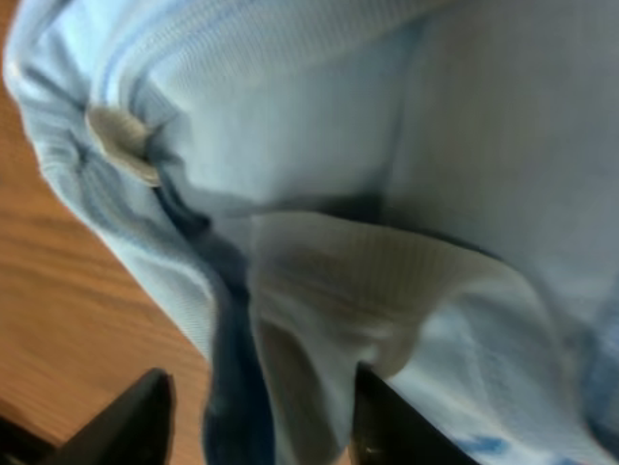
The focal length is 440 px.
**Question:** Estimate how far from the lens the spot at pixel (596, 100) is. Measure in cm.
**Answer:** It's 13.8cm away.

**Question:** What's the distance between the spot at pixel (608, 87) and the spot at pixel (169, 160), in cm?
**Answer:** About 14.7cm.

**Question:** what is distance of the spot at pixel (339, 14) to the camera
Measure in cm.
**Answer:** 13.8cm, roughly.

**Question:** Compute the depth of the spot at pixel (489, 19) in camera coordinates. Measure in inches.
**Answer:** It's roughly 5.2in from the lens.

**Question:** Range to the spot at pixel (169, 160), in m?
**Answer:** 0.172m from the camera.

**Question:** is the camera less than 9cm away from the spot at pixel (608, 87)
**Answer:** no

